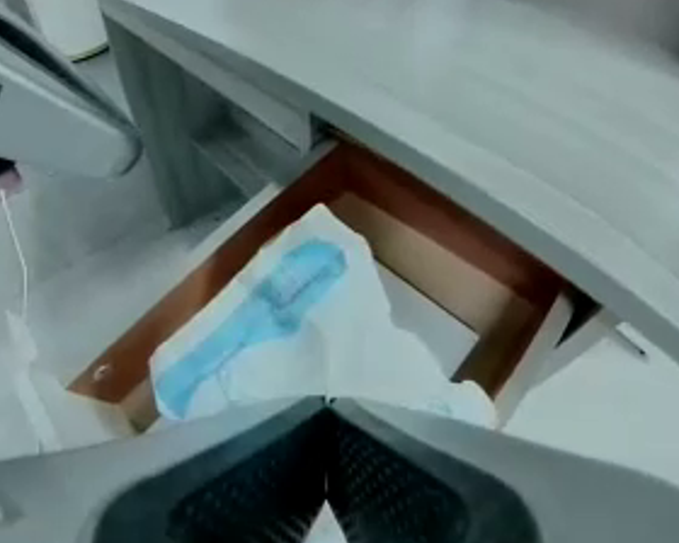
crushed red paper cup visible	False.
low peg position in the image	Low peg not found.
spatial distance the spot at (207, 376) to the drawer seen at (401, 233)	18.1 centimeters.
distance from camera to the spot at (449, 144)	12.7 centimeters.
